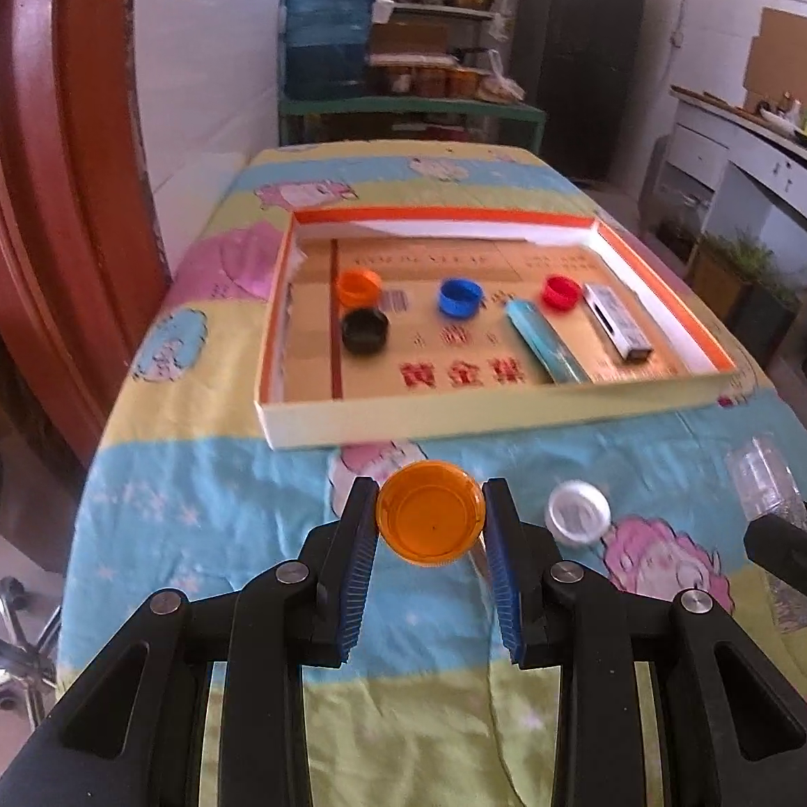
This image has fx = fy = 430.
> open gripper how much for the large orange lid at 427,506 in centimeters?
approximately 3.0 centimetres
